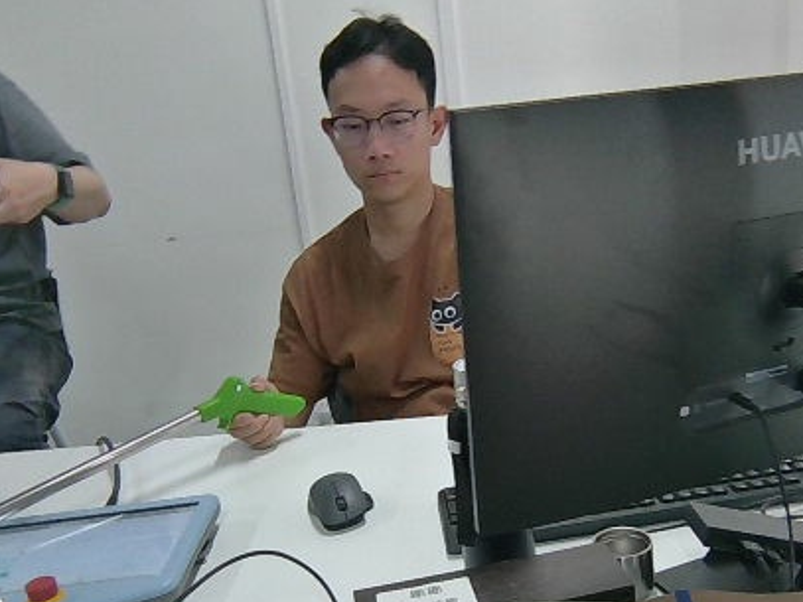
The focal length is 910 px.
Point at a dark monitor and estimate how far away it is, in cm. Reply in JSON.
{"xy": [640, 227], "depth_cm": 65.5}
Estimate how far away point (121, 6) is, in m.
2.255
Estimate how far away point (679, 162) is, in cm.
64.9
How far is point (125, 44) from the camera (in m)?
2.289
